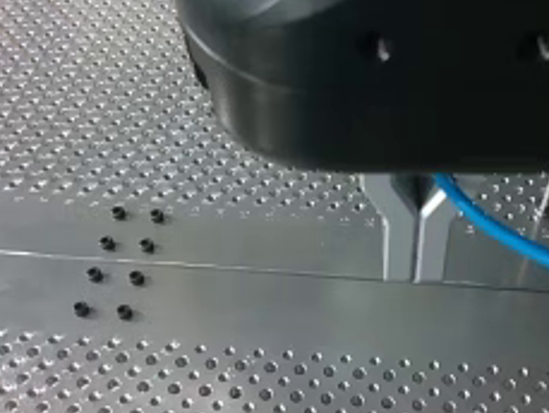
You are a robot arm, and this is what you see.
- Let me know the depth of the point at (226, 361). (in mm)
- 497 mm
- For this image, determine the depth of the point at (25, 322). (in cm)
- 53 cm
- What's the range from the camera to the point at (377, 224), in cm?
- 57 cm
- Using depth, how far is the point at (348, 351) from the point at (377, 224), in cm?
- 12 cm
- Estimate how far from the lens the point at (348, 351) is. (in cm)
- 49 cm
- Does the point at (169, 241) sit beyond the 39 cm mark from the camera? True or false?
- true
